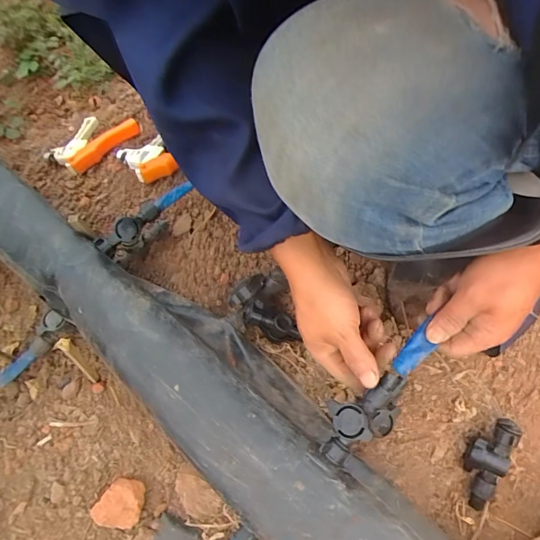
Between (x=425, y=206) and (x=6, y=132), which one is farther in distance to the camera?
(x=6, y=132)

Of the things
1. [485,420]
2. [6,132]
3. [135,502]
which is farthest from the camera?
[6,132]

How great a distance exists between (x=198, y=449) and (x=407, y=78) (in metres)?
0.34

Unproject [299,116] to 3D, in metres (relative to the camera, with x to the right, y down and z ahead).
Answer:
(0.014, -0.073, 0.188)

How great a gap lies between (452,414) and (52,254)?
1.623 feet

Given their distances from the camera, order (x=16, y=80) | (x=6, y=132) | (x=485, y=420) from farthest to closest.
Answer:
(x=16, y=80) → (x=6, y=132) → (x=485, y=420)

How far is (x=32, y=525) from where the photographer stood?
1.401 feet

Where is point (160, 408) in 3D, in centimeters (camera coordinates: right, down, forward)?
(-10.8, 13.6, 39.2)

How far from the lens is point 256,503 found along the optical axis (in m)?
0.35

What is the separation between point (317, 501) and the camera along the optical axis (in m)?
0.34

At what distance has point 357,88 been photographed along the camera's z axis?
172 mm

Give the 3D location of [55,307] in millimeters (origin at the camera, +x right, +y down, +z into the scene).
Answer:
(-259, 45, 478)

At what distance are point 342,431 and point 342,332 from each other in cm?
8.7

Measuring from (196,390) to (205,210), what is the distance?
0.974 feet

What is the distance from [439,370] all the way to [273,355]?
0.643 ft

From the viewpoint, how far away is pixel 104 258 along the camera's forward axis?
46.8 cm

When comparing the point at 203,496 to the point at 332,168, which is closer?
the point at 332,168

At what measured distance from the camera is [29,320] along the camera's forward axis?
0.56m

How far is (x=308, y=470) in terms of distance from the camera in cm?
34.7

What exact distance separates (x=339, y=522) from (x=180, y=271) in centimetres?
35.7

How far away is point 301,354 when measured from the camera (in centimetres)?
47.9

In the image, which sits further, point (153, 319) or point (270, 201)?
point (153, 319)

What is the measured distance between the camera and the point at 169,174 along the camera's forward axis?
0.63 meters
